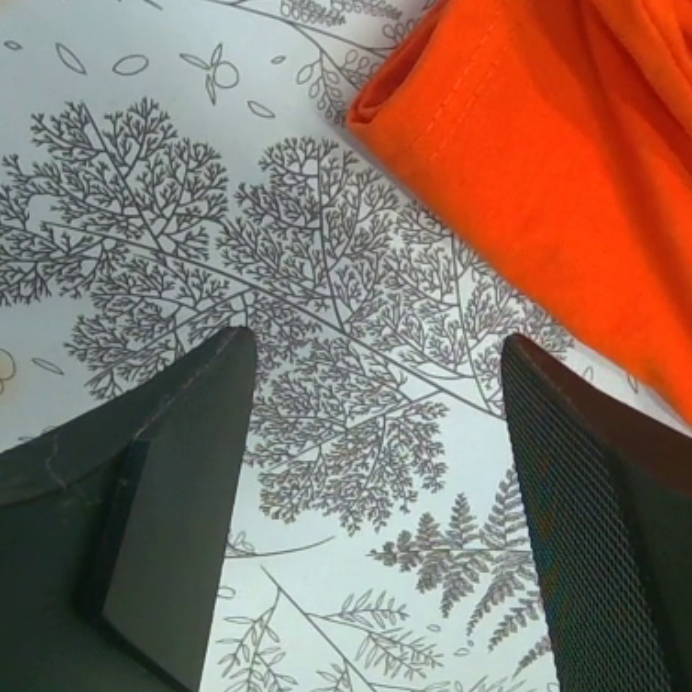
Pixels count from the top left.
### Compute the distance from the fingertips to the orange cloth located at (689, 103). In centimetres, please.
around 8.5 centimetres

